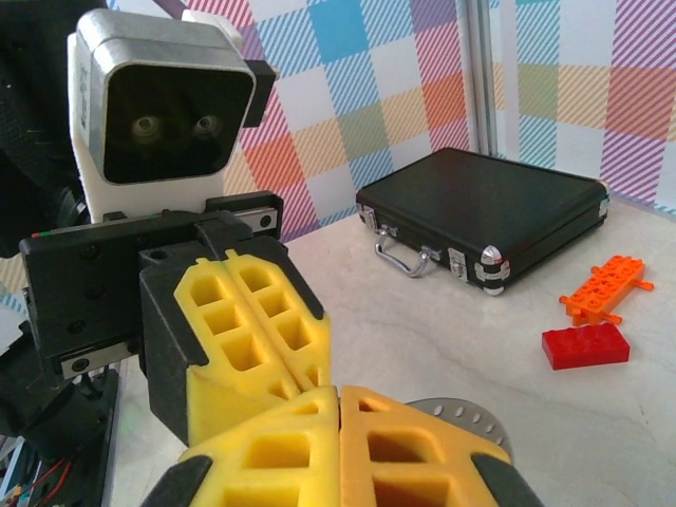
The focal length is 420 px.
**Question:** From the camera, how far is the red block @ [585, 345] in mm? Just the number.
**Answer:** 372

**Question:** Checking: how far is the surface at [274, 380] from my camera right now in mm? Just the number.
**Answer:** 118

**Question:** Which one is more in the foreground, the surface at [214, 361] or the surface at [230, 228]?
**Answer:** surface at [214, 361]

